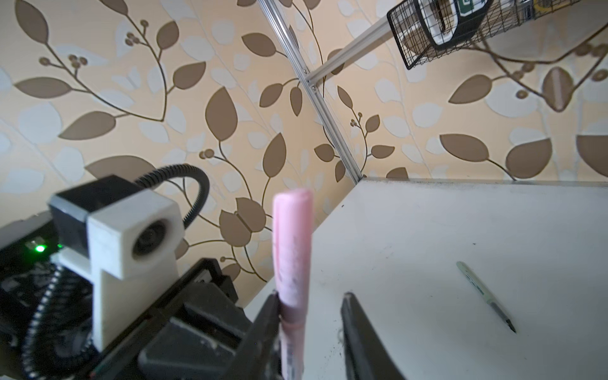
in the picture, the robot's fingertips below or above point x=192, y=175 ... Below.
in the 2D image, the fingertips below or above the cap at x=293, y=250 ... Below.
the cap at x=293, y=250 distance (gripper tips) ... 0.04m.
